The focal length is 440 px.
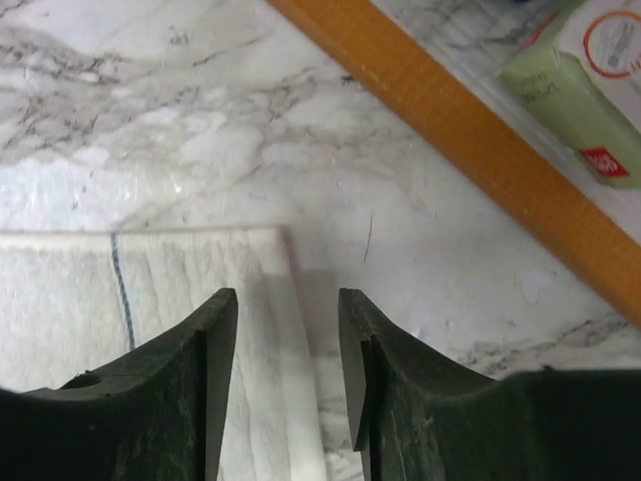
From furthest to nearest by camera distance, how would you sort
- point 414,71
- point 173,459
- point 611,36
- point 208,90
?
point 208,90, point 414,71, point 611,36, point 173,459

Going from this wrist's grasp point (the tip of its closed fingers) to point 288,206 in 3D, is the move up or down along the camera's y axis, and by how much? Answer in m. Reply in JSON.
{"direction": "up", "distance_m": 0.032}

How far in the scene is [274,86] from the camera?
16.2 centimetres

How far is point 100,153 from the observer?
16.2 centimetres

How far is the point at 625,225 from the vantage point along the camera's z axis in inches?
6.73

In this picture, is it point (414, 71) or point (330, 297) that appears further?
point (330, 297)

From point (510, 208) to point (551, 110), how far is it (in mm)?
34

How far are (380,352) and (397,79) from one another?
0.091 m

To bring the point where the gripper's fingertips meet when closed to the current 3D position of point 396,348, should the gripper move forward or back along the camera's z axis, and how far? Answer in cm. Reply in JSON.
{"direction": "back", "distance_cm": 5.7}

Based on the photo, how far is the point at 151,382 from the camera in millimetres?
71

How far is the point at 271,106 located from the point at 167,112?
0.129 feet

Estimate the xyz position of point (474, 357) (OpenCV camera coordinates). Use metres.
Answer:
(0.063, 0.048, 0.178)

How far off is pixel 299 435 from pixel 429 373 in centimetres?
12.1

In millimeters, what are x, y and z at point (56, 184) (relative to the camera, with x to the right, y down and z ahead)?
(-101, -21, 163)

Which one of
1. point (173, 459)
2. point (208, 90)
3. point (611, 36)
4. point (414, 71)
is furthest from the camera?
point (208, 90)

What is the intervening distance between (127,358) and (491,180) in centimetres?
12.0

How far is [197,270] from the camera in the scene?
168 millimetres

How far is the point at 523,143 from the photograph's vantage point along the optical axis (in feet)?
0.481

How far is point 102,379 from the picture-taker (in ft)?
0.238

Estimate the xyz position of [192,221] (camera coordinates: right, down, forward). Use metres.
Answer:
(-0.050, -0.007, 0.167)

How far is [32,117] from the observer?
159 mm

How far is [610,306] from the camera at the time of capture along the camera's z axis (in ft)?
0.583

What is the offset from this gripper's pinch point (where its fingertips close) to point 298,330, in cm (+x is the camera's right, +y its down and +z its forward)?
(0.2, 1.6, 2.5)

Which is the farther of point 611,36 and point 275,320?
point 275,320

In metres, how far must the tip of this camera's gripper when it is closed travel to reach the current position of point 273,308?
0.025

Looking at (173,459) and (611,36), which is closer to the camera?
(173,459)

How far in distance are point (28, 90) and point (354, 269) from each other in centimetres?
14.0
